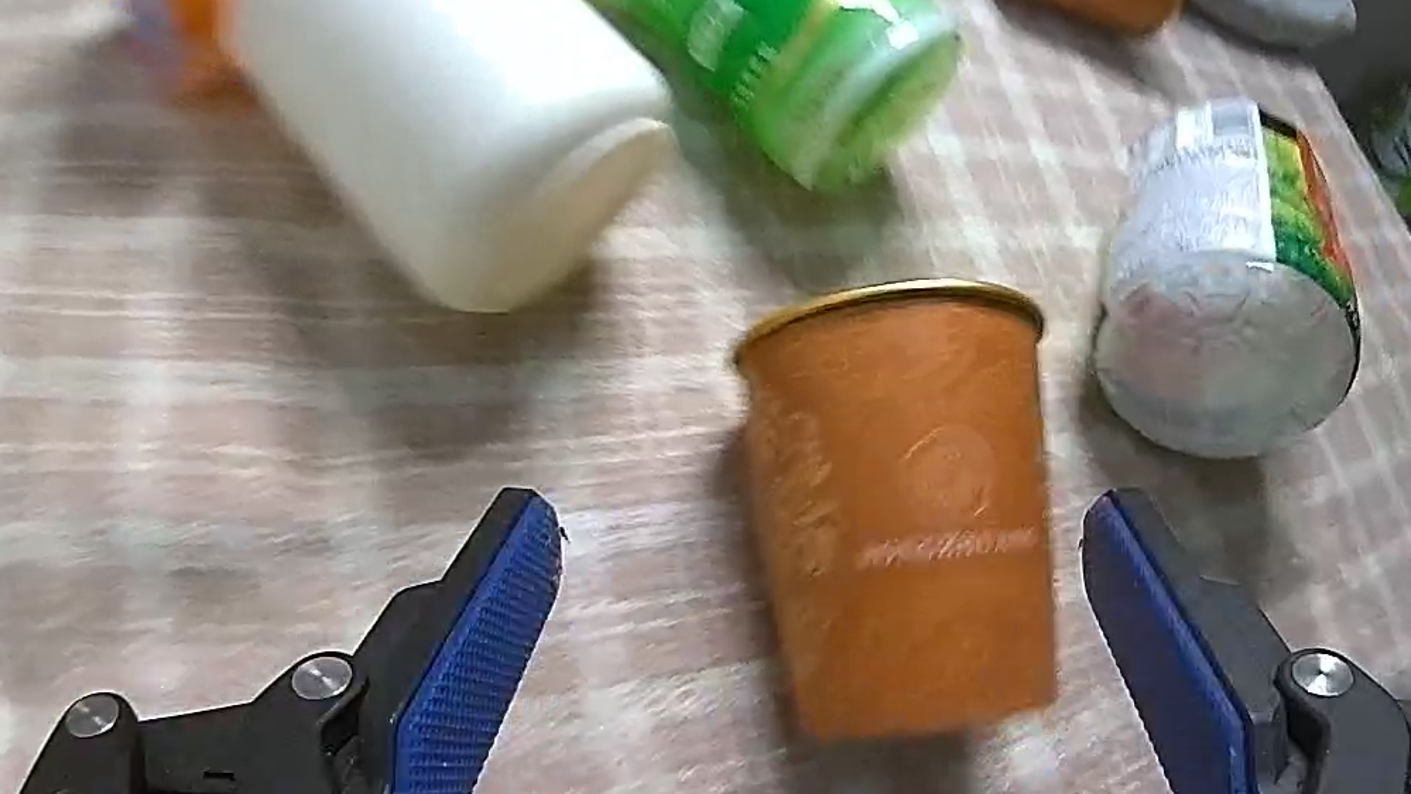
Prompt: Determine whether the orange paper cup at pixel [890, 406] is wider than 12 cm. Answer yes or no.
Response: no

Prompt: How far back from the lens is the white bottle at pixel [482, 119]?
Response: 15.1 cm

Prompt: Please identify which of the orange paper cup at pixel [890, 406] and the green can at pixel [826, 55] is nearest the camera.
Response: the orange paper cup

